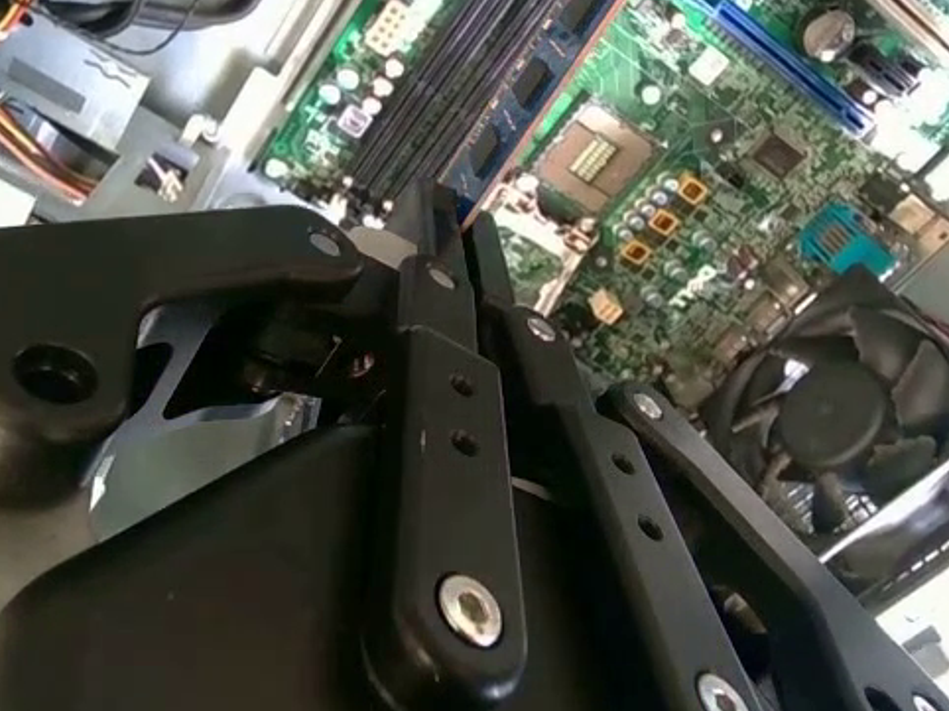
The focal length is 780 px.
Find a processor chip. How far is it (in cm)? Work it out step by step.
Position in the image: (599, 156)
Edge pixels: (569, 197), (621, 123)
Apparent size = √((621 - 569)² + (197 - 123)²) = 90 px
Real size ≈ 3.8 cm
Distance from the camera = focal length · real size / apparent size = 780 · 3.8 / 90 = 32.9 cm
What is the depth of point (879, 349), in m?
0.280
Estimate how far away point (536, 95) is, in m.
0.158
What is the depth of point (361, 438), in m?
0.087
